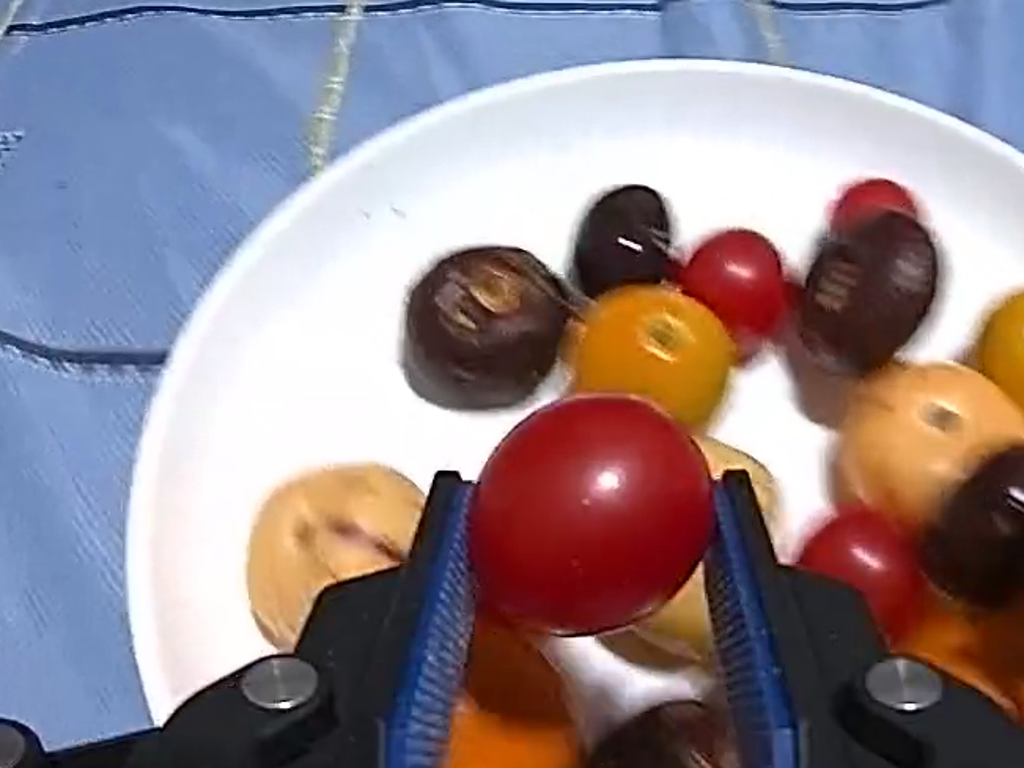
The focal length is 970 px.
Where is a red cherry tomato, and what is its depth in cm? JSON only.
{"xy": [596, 502], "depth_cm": 10.5}
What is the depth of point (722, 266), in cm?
22.5
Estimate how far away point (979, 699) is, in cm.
7.4
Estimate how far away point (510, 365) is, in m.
0.217
